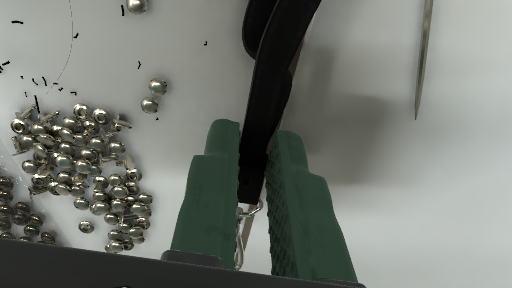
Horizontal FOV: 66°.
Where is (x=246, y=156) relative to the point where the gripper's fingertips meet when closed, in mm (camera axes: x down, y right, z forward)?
(4, -2, -1)

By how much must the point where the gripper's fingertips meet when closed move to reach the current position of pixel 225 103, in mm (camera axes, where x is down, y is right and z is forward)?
(-20, -13, 31)

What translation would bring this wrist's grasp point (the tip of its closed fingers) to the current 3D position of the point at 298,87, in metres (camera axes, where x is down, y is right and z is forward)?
(-0.027, 0.021, 0.028)

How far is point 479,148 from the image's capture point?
0.653 feet

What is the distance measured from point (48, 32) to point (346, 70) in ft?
0.43

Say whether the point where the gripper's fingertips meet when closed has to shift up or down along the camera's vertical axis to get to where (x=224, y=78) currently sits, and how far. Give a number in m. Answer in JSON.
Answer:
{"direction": "up", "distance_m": 0.031}

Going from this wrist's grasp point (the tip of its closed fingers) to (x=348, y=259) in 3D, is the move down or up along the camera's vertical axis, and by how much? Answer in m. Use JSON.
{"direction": "down", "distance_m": 0.026}

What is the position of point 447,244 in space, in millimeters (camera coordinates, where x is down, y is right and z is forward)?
(59, 113, 230)

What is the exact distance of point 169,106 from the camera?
0.18 metres

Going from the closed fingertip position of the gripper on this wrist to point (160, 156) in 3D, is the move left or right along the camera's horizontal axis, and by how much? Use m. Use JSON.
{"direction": "left", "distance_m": 0.047}

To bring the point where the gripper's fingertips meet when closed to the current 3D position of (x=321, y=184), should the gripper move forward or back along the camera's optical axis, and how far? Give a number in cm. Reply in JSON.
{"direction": "back", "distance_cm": 3.4}

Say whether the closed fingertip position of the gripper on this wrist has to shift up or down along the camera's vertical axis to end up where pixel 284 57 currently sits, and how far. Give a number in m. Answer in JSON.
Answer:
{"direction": "up", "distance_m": 0.033}

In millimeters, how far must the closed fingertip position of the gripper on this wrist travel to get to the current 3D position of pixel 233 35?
51

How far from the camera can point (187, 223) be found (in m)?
0.09

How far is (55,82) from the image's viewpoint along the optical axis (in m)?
0.18

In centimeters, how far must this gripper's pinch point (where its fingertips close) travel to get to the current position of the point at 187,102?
4.8

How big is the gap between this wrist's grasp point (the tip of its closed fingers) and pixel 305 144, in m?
0.05

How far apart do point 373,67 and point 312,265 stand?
0.380ft

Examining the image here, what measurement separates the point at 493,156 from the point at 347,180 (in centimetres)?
7.5

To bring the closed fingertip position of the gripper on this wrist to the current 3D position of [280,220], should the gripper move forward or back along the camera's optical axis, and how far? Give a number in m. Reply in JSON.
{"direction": "back", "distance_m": 0.043}
